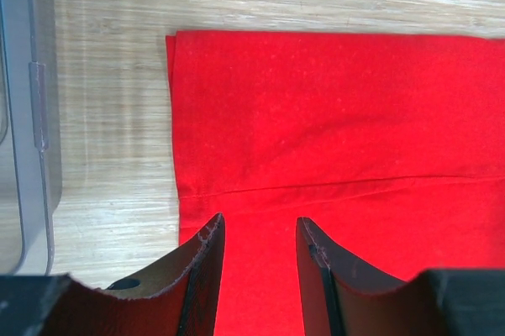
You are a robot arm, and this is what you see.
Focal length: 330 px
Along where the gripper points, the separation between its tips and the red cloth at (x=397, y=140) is 11.3cm.
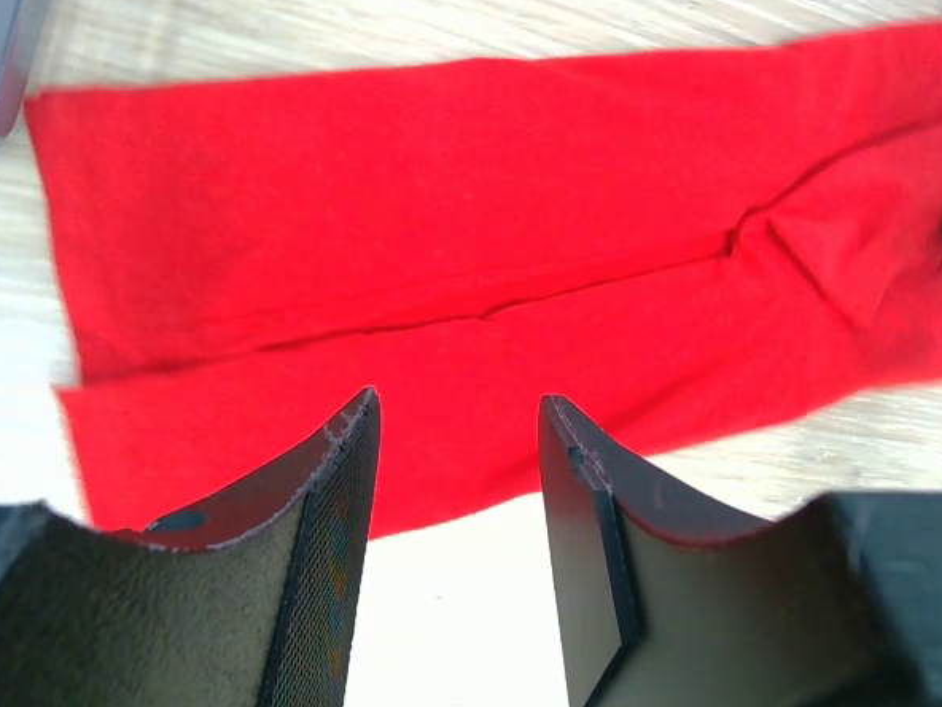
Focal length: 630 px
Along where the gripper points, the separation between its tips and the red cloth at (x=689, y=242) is 19.6cm.
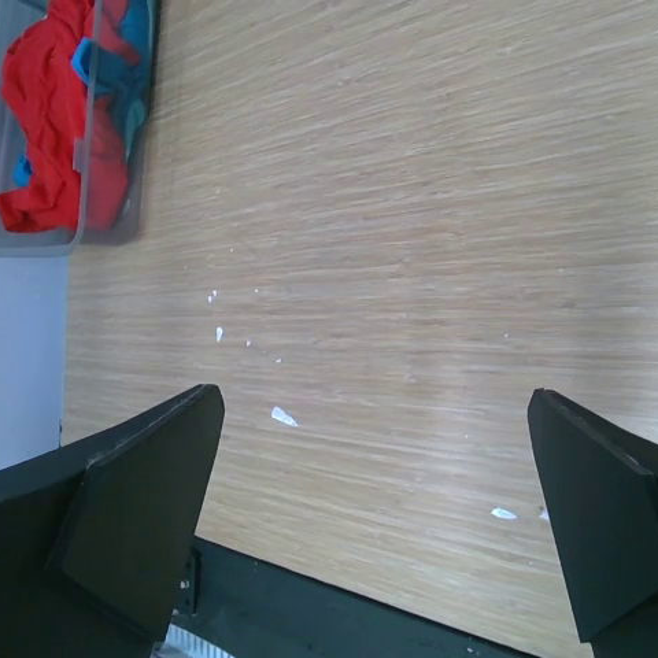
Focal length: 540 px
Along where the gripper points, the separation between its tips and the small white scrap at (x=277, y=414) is 18.7cm.
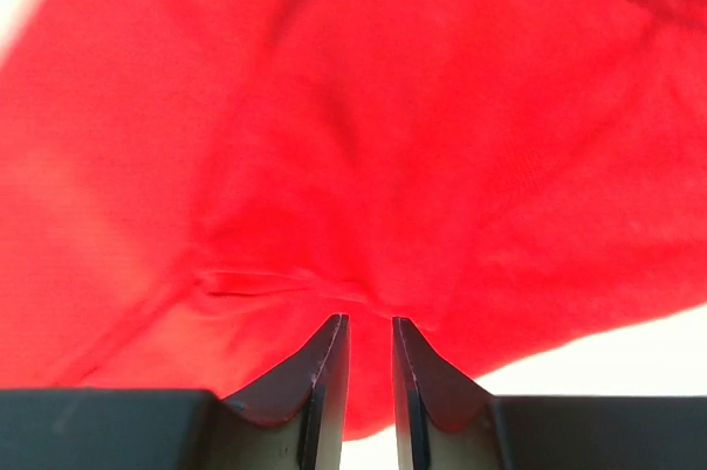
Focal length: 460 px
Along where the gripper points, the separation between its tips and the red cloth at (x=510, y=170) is 4.9cm.
